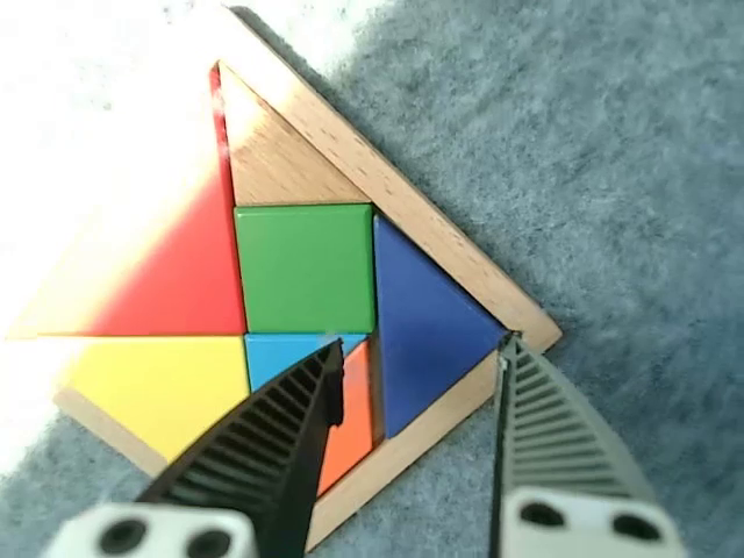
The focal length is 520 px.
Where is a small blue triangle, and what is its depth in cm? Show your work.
Position in the image: (437, 331)
Edges: (378, 326), (494, 319)
Size in pixels = √((494 - 378)² + (326 - 319)²) = 116 px
True size ≈ 3.2 cm
Distance = focal length × true size / size in pixels = 520 × 3.2 / 116 = 14.3 cm
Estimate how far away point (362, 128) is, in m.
0.136
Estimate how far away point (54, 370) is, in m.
0.156
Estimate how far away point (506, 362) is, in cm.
11.5
